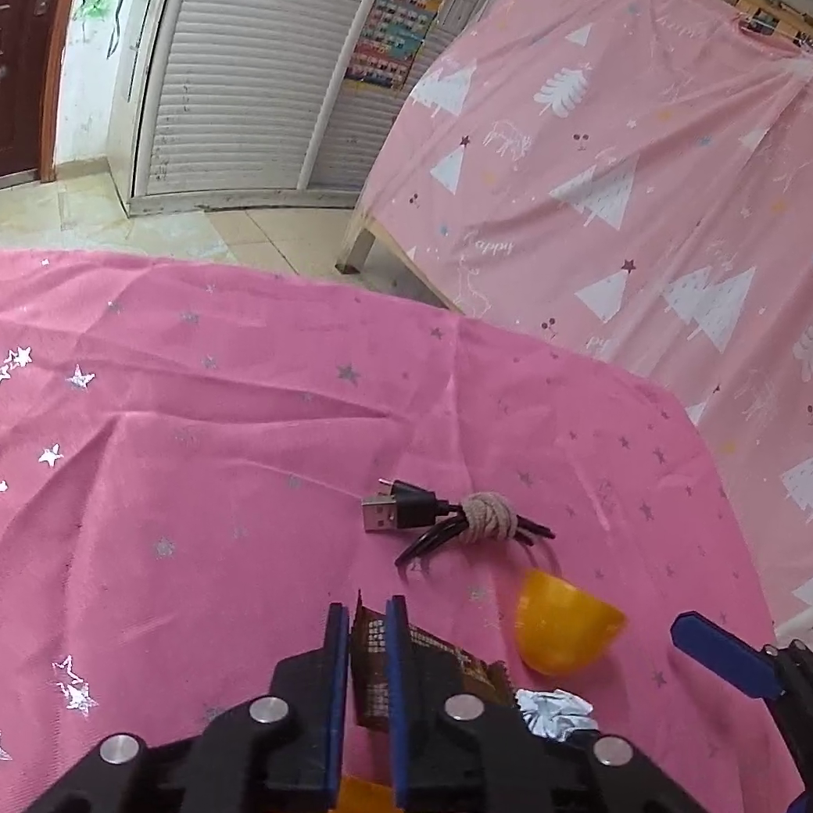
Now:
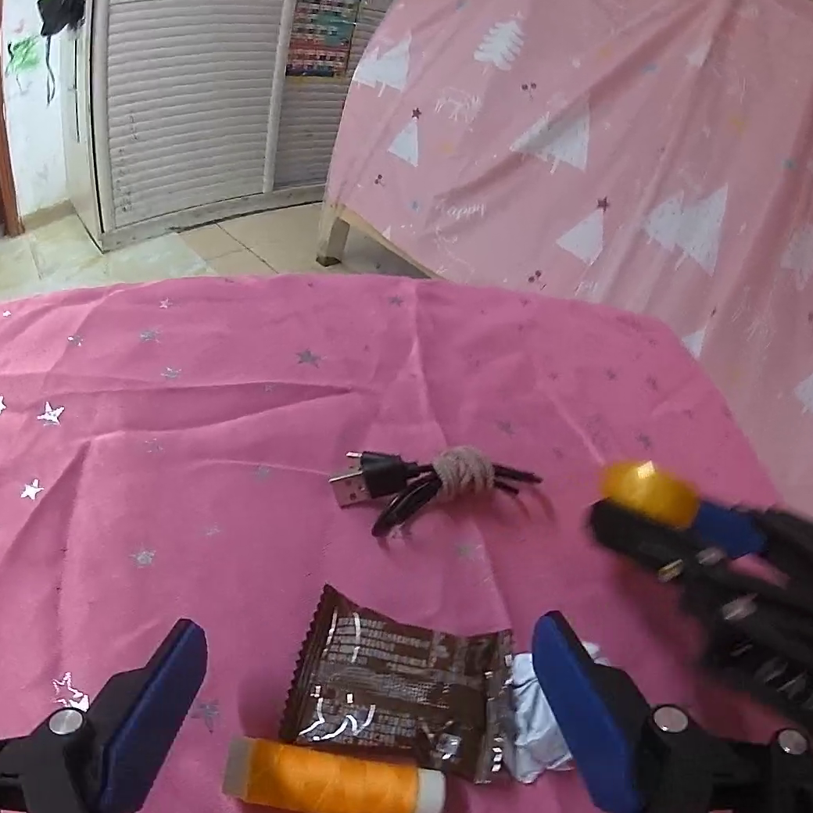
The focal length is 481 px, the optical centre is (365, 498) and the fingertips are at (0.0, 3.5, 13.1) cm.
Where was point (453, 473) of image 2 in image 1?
[480, 518]
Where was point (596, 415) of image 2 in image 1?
[607, 479]
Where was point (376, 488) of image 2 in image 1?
[404, 519]
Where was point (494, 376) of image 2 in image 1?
[520, 425]
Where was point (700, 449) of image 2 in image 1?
[694, 526]
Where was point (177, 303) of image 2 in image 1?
[222, 290]
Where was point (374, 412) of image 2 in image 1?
[407, 441]
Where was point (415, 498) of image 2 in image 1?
[442, 536]
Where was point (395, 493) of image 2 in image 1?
[423, 528]
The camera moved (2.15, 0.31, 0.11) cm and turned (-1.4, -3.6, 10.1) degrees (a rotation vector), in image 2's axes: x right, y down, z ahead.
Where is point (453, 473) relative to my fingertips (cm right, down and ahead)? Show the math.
In image 1: (480, 518)
Lens distortion: small
Without the rotation = (480, 518) rotated by (1.4, 3.6, -10.1) degrees = (513, 483)
Disparity in x = 513 − 453 = 60 px
Pixels from centre = 513 − 365 = 148 px
Depth = (focal length × move right − pixels from centre × move ahead) ÷ disparity = (481 × 2.15 − 148 × 0.11) ÷ 60 = (1034.15 − 16.28) ÷ 60 = 1017.87 ÷ 60 = 17.0 cm
Right of the camera = (x − centre x) × depth ÷ focal length = (453 − 365) × 17.0 ÷ 481 = 3.1 cm
Down from the camera = (y − centre y) × depth ÷ focal length = (473 − 498) × 17.0 ÷ 481 = -0.9 cm
Offset = (right, down, depth) − fingertips = (3.1, -0.9, 17.0) − (0.0, 3.5, 13.1) = (3.1, -4.4, 3.9) cm
Between the fingers? no
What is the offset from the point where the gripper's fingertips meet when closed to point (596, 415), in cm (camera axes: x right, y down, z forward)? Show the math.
In image 1: (607, 479)
Lens distortion: large, but it has little effect on this depth
Without the rotation = (607, 479) rotated by (1.4, 3.6, -10.1) degrees = (638, 420)
Disparity in x = 638 − 596 = 42 px
Pixels from centre = 638 − 365 = 273 px
Depth = (focal length × move right − pixels from centre × move ahead) ÷ disparity = (481 × 2.15 − 273 × 0.11) ÷ 42 = (1034.15 − 30.03) ÷ 42 = 1004.12 ÷ 42 = 23.9 cm
Right of the camera ≈ 12.7 cm
Down from the camera ≈ -4.5 cm
Offset = (right, down, depth) − fingertips = (12.7, -4.5, 23.9) − (0.0, 3.5, 13.1) = (12.7, -8.0, 10.8) cm
Between the fingers? no
